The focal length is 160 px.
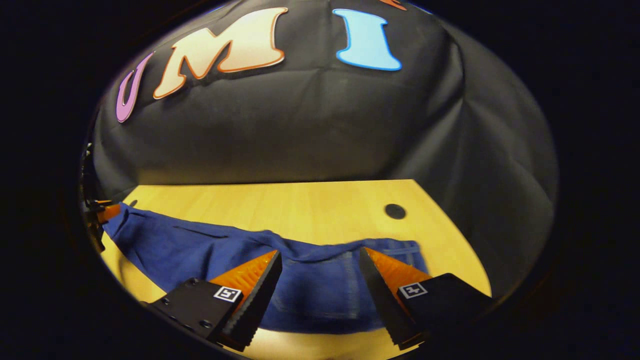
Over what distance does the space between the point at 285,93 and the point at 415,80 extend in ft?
1.183

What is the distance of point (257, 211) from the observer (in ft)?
1.069

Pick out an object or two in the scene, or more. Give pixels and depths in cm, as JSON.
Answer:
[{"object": "bare table", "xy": [300, 205], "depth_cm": 35.1}, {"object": "jeans", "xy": [310, 290], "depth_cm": 16.1}]

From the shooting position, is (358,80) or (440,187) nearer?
(358,80)

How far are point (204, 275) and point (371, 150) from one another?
1.590ft

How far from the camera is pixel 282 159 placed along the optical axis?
1.268 ft

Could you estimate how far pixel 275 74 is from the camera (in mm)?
257

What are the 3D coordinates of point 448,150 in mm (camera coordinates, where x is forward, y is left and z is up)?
(445, -479, 143)

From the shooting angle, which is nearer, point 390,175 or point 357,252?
point 357,252

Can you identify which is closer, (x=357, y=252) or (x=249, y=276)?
(x=249, y=276)

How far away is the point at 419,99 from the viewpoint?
337 millimetres

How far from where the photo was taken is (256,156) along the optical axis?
1.209 ft

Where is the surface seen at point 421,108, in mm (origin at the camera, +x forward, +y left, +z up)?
(355, -302, 254)

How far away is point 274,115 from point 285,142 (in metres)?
0.079

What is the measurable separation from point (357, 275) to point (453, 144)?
0.603m

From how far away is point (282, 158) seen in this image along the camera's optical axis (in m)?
0.385

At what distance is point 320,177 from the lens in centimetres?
43.7

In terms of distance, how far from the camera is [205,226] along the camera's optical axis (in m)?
0.247
